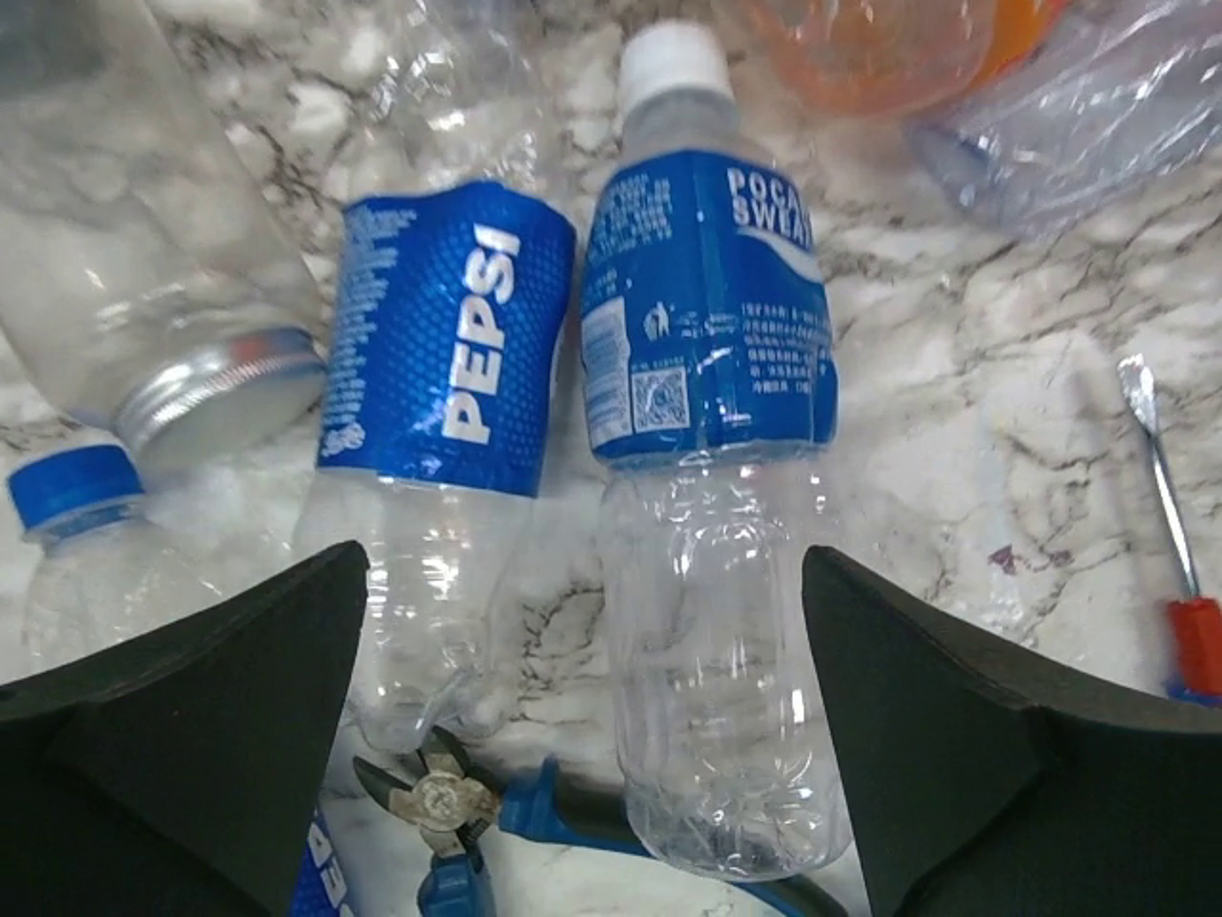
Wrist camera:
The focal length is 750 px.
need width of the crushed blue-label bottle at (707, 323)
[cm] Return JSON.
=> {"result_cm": 6.0}
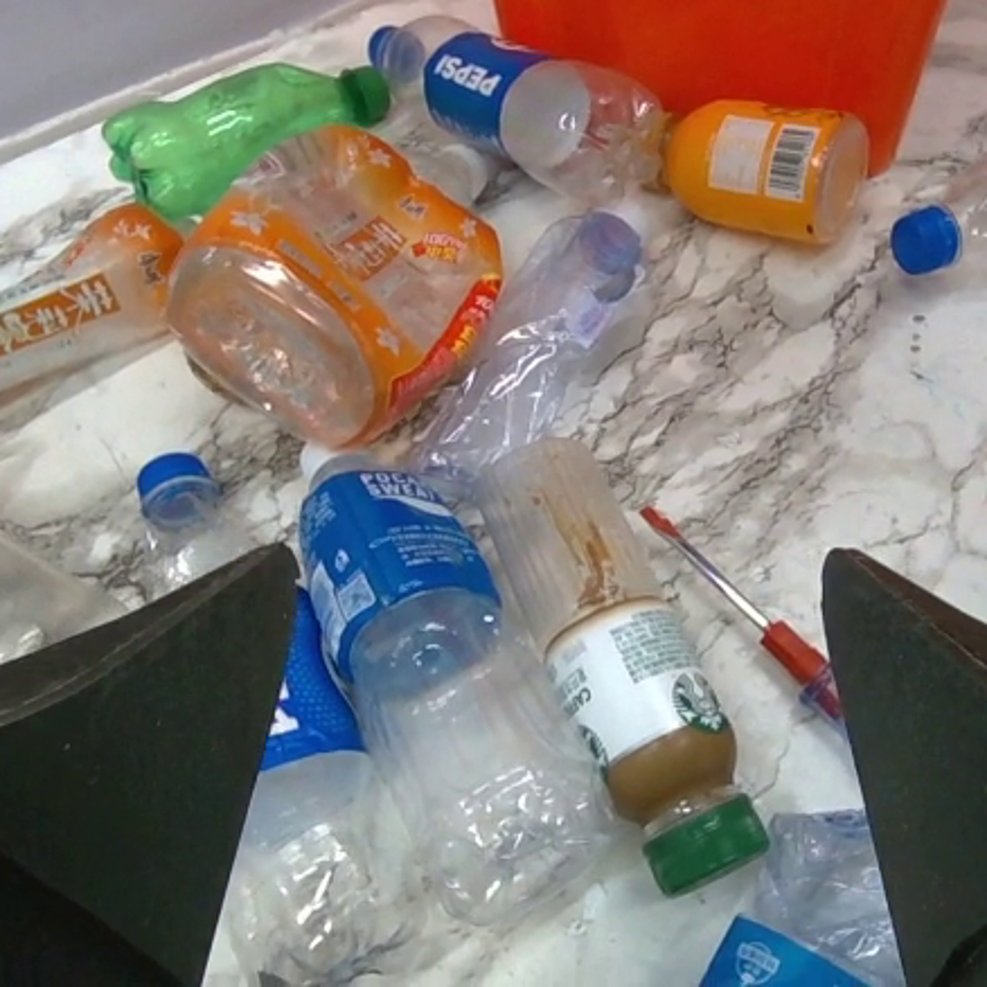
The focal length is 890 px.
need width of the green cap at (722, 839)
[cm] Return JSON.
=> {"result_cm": 1.9}
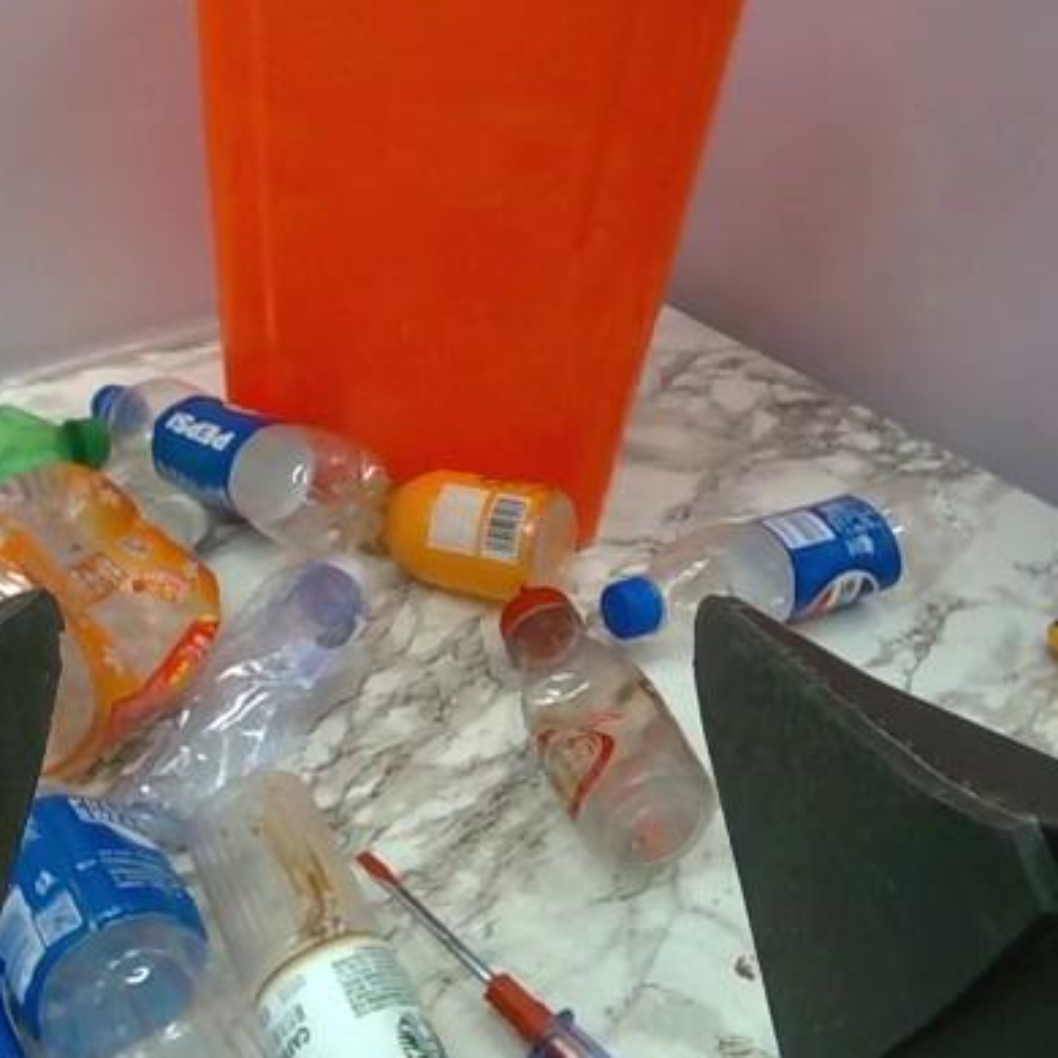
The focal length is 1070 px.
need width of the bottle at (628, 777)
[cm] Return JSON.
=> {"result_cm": 5.9}
